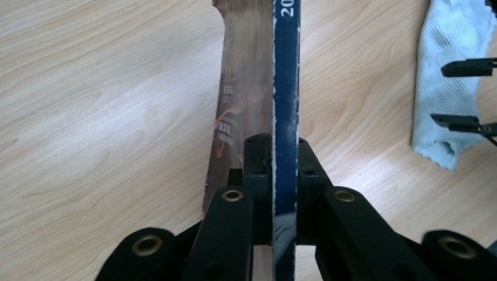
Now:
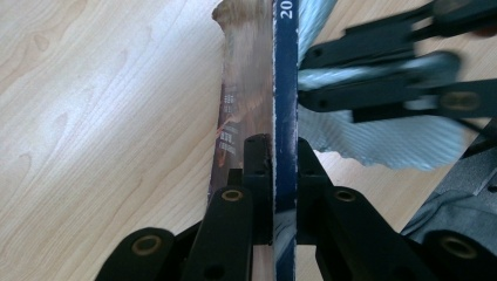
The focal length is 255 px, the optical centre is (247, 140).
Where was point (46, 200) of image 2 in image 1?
[142, 172]
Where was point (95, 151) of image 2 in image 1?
[193, 144]
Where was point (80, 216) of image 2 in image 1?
[163, 193]
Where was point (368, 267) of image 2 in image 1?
on the gripper
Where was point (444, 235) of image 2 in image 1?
on the gripper
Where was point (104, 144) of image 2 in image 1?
[202, 140]
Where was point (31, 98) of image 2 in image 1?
[160, 90]
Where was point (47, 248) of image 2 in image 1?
[129, 213]
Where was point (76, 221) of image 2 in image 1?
[159, 197]
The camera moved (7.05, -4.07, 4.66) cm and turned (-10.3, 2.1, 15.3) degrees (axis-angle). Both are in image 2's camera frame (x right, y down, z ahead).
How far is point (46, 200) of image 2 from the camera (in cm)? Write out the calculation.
Match in image 1: (142, 172)
Lens distortion: small
Corrected for the turn = (142, 172) rotated by (10.3, -2.1, -15.3) degrees = (139, 154)
Disparity in x = 139 - 46 = 93 px
Pixels from centre = 139 - 247 = -108 px
Depth = (focal length * move right - pixels from centre * move ahead) / disparity = (255 * 7.05 - (-108) * 4.66) / 93 = (1797.75 - (-503.28)) / 93 = 2301.03 / 93 = 24.7 cm
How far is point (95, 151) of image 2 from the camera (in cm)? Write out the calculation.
Match in image 1: (193, 144)
Lens distortion: small
Corrected for the turn = (193, 144) rotated by (10.3, -2.1, -15.3) degrees = (180, 114)
Disparity in x = 180 - 95 = 85 px
Pixels from centre = 180 - 247 = -67 px
Depth = (focal length * move right - pixels from centre * move ahead) / disparity = (255 * 7.05 - (-67) * 4.66) / 85 = (1797.75 - (-312.22)) / 85 = 2109.97 / 85 = 24.8 cm
